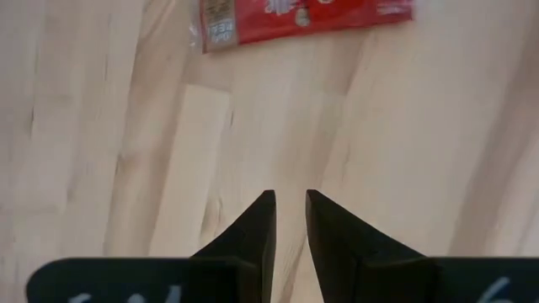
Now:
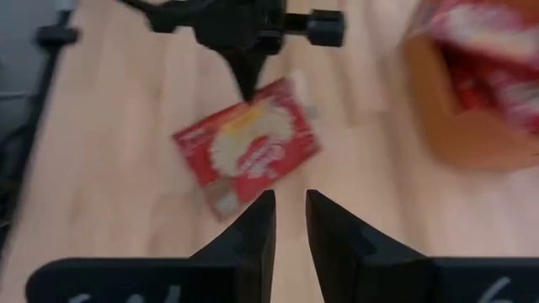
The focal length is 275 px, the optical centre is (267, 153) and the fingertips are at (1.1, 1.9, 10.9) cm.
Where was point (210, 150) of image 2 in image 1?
out of view
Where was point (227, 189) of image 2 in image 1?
[226, 8]
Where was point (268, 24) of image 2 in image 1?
out of view
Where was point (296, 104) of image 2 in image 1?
out of view
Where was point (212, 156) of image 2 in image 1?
out of view
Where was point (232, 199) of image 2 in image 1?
[231, 25]
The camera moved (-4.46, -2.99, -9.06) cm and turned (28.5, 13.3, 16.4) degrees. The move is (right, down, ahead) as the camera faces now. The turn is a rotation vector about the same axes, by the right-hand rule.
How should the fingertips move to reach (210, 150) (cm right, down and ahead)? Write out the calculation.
In image 1: out of view, so can't triangulate
Depth ≈ 28.7 cm
Right of the camera = (x - centre x) · depth / focal length = (210 - 267) · 28.7 / 275 = -5.9 cm
Down from the camera = (y - centre y) · depth / focal length = (150 - 153) · 28.7 / 275 = -0.3 cm
From the fingertips = (right, down, depth) - fingertips = (-5.9, -0.3, 28.7) - (1.1, 1.9, 10.9) = (-7.0, -2.2, 17.8) cm
Would closing now pinch that exact spot? no
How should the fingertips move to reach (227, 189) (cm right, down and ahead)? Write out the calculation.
In image 1: (226, 8)
Lens distortion: small
Without the rotation = (226, 8) rotated by (-28.5, -13.3, -16.4) degrees = (146, 176)
Disparity in x = 146 - 227 = -81 px
Pixels from centre = 146 - 267 = -121 px
Depth = (focal length · move right - pixels from centre · move ahead) / disparity = (275 · (-4.46) - (-121) · (-9.06)) / (-81) = (-1226.5 - 1096.26) / (-81) = -2322.76 / (-81) = 28.7 cm
Right of the camera = (x - centre x) · depth / focal length = (227 - 267) · 28.7 / 275 = -4.2 cm
Down from the camera = (y - centre y) · depth / focal length = (189 - 153) · 28.7 / 275 = 3.8 cm
From the fingertips = (right, down, depth) - fingertips = (-4.2, 3.8, 28.7) - (1.1, 1.9, 10.9) = (-5.3, 1.9, 17.8) cm
Would closing now pinch that exact spot? no
